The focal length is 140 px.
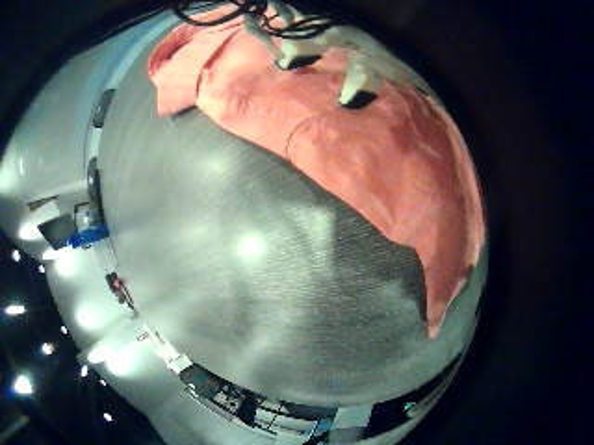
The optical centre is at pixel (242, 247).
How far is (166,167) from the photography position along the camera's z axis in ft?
0.421

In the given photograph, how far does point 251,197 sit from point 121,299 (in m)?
4.566

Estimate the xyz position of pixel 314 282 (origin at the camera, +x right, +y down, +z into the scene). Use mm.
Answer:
(48, 24, 84)

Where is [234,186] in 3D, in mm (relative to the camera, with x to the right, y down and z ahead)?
(-5, -43, 93)

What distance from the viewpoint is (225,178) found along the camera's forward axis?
95 millimetres

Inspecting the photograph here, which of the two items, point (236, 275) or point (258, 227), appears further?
point (236, 275)

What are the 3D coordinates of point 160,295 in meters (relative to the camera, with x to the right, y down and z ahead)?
(-0.175, 0.106, 0.264)

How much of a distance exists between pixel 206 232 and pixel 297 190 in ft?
0.273

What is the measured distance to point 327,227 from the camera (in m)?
0.070

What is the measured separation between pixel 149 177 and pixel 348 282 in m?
0.237

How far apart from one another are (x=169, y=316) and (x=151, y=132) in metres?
0.353

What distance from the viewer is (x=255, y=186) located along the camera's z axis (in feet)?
0.281

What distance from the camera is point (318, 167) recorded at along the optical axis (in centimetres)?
5.2

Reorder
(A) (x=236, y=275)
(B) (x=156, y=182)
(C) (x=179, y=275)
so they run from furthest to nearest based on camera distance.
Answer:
(C) (x=179, y=275) > (B) (x=156, y=182) > (A) (x=236, y=275)

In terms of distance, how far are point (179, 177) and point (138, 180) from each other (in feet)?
0.399

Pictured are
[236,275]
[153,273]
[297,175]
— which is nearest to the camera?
[297,175]

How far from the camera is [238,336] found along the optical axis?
0.152 metres

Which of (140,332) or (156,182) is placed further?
(140,332)

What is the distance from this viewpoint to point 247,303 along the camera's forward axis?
4.87 inches

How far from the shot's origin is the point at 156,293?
27.8 cm

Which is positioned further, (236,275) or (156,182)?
(156,182)

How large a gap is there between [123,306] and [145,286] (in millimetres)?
5277

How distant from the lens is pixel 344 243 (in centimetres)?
6.7
